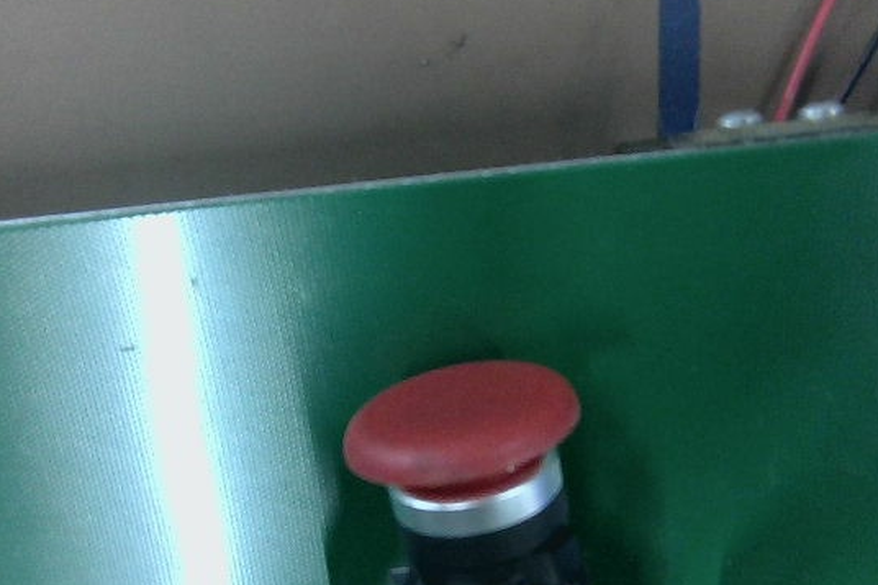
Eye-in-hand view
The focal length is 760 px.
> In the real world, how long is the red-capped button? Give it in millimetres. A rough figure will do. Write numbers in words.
forty-one millimetres
